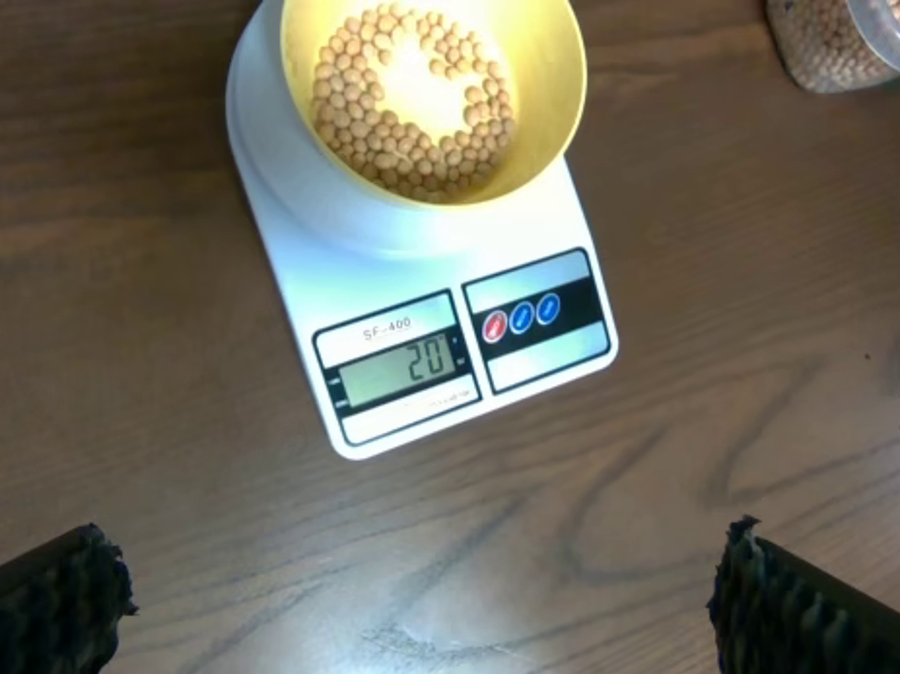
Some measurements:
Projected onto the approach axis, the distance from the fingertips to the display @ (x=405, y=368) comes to 0.187 m.
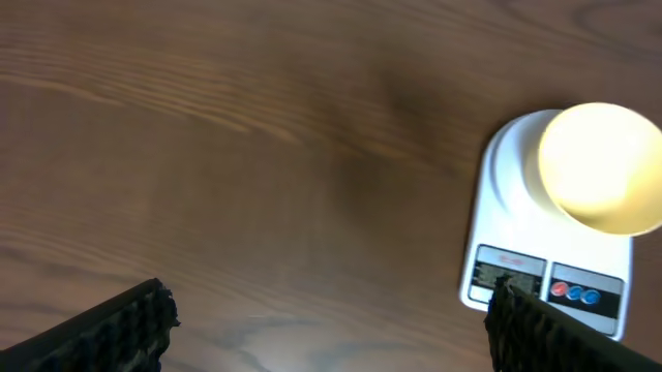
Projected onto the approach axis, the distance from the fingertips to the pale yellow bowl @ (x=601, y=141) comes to 0.233 m.
